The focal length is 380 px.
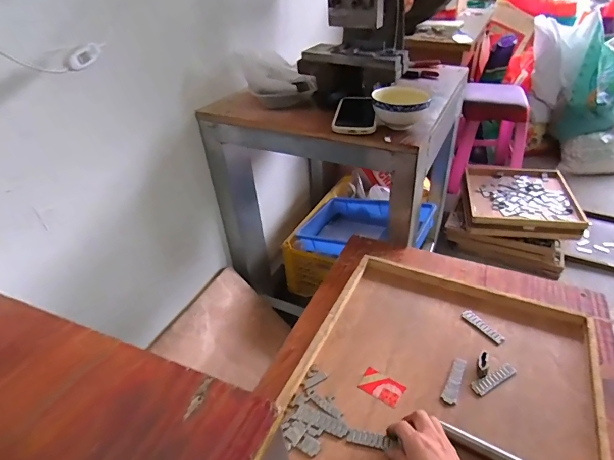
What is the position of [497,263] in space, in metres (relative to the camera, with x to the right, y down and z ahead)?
(0.777, 0.137, 1.474)

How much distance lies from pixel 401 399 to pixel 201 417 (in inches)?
12.02

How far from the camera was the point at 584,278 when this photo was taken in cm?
132.9

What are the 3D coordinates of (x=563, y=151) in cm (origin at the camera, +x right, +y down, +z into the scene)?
(146.3, -45.2, 202.8)

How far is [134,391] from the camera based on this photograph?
337 mm

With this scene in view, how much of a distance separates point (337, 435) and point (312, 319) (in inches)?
7.97

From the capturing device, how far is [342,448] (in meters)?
0.471

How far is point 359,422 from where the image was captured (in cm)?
49.5

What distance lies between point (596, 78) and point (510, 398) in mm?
2130

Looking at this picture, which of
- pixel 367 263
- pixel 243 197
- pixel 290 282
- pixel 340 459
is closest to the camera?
pixel 340 459

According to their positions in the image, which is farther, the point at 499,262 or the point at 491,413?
the point at 499,262

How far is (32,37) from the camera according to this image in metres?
0.573

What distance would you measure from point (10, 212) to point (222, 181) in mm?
437

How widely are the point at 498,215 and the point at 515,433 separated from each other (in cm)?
108.8

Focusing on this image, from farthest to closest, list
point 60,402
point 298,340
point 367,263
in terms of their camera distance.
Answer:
point 367,263 > point 298,340 > point 60,402

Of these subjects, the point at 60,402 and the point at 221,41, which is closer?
the point at 60,402

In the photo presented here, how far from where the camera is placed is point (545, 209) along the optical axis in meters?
1.388

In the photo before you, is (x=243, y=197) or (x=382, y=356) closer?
(x=382, y=356)

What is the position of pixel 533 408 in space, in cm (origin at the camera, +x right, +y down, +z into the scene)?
(31.0, 24.4, 48.8)

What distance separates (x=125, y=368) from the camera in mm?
353

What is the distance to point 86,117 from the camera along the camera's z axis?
0.646 meters

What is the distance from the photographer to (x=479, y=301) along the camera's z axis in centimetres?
64.8

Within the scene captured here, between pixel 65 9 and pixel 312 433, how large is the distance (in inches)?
27.55
